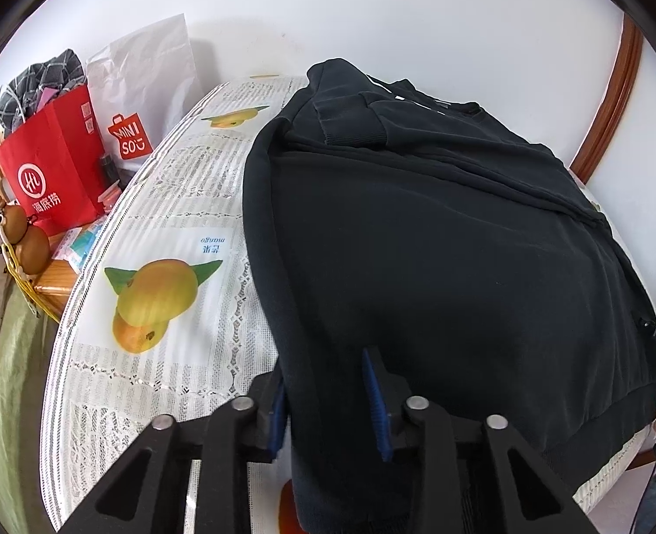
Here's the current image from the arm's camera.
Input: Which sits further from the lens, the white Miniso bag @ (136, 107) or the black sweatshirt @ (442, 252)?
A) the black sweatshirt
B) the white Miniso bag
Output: B
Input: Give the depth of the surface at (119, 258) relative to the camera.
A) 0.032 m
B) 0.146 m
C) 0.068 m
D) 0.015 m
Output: B
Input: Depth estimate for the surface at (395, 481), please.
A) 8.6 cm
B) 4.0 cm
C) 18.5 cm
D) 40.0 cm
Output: A
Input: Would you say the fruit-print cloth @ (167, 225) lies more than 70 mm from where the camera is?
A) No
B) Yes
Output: B
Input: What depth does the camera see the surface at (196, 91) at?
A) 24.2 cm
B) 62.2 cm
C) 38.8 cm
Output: C
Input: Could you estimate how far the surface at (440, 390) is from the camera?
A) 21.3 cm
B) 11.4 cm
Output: B
